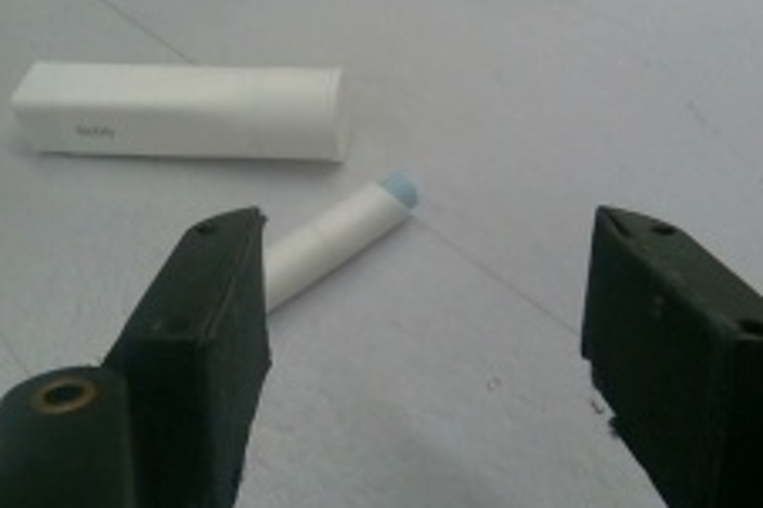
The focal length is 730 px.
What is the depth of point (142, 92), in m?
0.191
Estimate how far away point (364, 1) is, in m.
0.251
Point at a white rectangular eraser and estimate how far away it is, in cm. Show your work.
Location: (193, 112)
Endpoints: (14, 107), (344, 115)
Apparent size = sqrt((344 - 14)^2 + (115 - 107)^2) = 330 px
Physical size ≈ 8.8 cm
Distance = focal length * physical size / apparent size = 730 * 8.8 / 330 = 19.5 cm
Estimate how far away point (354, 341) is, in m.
0.164
